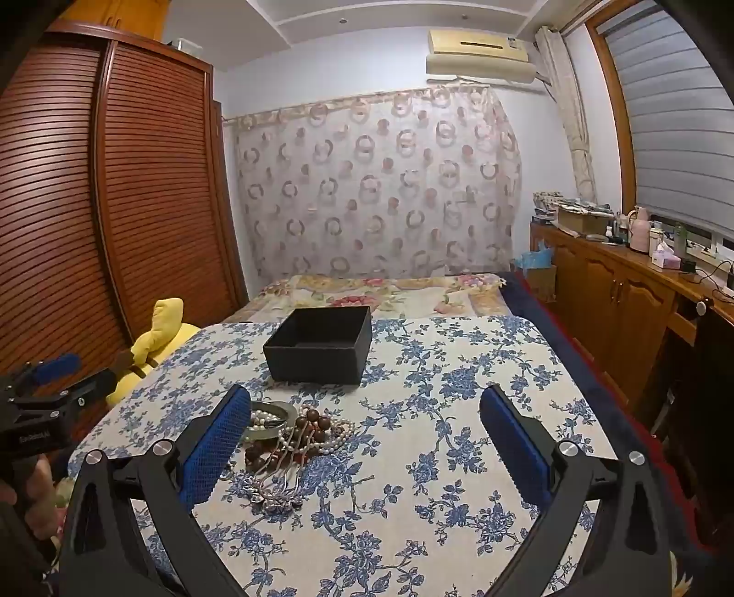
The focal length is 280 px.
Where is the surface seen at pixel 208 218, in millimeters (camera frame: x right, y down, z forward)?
(-791, -458, 1215)

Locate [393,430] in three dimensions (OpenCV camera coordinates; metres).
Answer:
(0.029, 0.128, 0.280)

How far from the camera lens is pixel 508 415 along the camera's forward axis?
0.08m

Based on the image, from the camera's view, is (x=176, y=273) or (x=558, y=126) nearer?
(x=176, y=273)

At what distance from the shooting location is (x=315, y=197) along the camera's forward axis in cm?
211.2

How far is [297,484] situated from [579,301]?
5.817ft

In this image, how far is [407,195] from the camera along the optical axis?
2036 millimetres

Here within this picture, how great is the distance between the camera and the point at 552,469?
0.06m

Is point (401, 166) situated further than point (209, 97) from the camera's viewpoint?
Yes

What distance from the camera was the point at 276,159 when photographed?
2.01 meters

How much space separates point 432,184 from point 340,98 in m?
1.02

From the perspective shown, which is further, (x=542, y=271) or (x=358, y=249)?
(x=358, y=249)

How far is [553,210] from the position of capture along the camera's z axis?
5.402 feet

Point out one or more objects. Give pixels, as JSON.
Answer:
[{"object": "air conditioner", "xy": [480, 51]}]

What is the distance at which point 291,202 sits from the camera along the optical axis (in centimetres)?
214.2

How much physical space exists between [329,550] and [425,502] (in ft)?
0.30

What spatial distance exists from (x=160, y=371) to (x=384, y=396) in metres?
0.41

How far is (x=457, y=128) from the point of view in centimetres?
176.2
